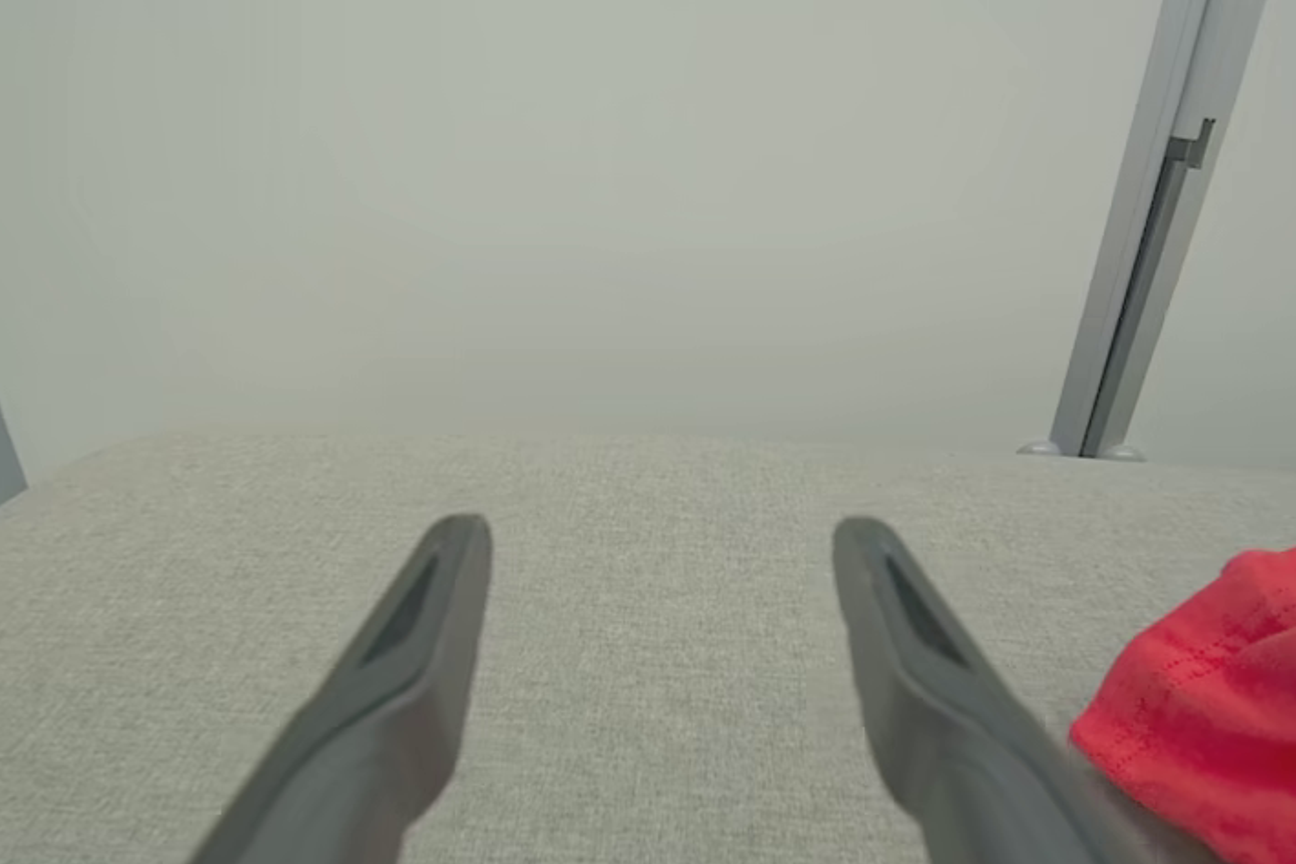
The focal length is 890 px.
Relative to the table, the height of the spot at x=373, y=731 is 14.2 centimeters.
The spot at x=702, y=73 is 13.2 centimeters above the table.
